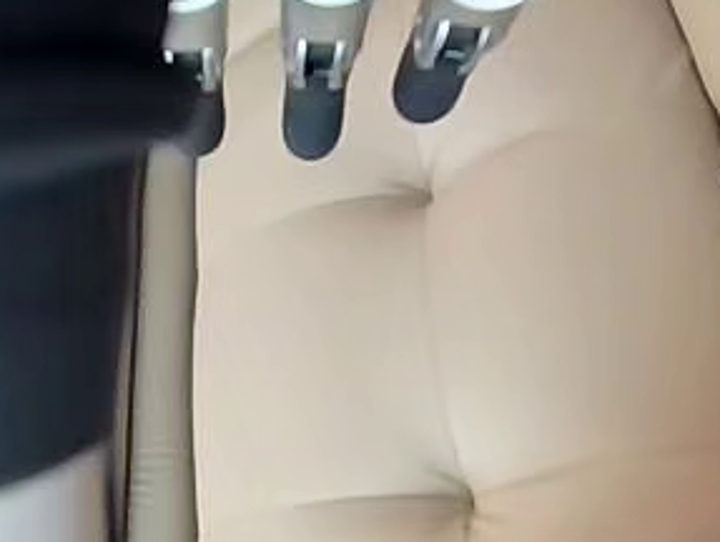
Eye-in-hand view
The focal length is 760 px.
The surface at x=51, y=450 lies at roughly 0.065 meters from the camera.
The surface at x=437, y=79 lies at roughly 0.159 meters from the camera.
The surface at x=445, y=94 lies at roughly 0.168 meters from the camera.
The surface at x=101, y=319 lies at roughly 0.066 meters from the camera.
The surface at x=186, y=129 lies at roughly 0.067 meters from the camera.
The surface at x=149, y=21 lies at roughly 0.061 meters from the camera.
